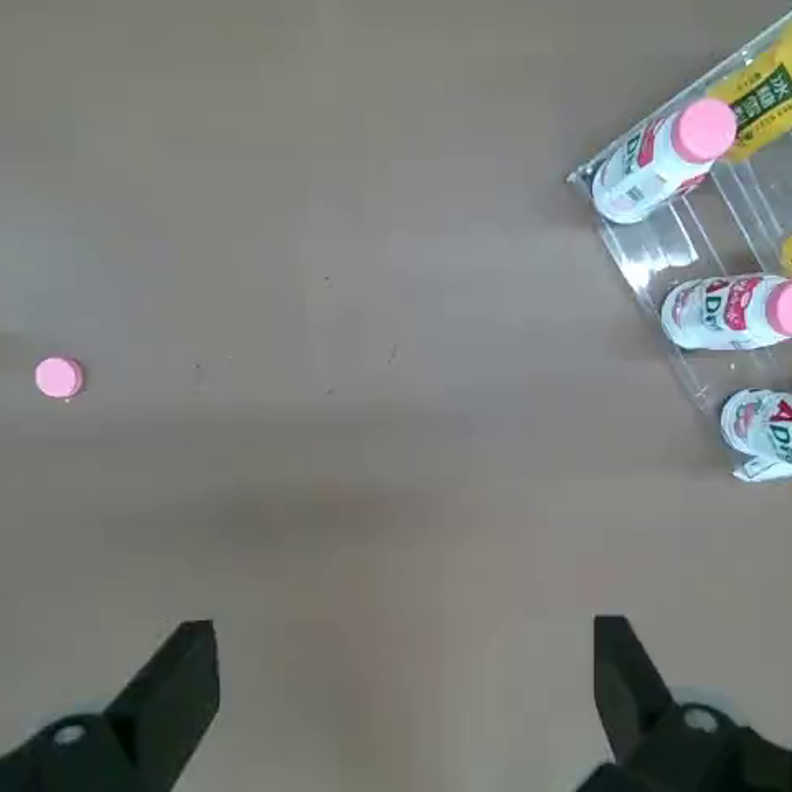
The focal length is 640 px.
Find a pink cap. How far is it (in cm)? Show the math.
Pixel: (705, 127)
Endpoints: (684, 111), (725, 152)
Size in pixels = √((725 - 684)² + (152 - 111)²) = 58 px
True size ≈ 3.9 cm
Depth = focal length × true size / size in pixels = 640 × 3.9 / 58 = 43.0 cm
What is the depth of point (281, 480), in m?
0.641
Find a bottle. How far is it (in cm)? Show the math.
Pixel: (665, 157)
Endpoints: (642, 126), (683, 190)
Size in pixels = √((683 - 642)² + (190 - 126)²) = 76 px
True size ≈ 5.8 cm
Depth = focal length × true size / size in pixels = 640 × 5.8 / 76 = 48.8 cm
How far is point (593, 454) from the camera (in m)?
0.644
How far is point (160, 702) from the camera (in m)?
0.111
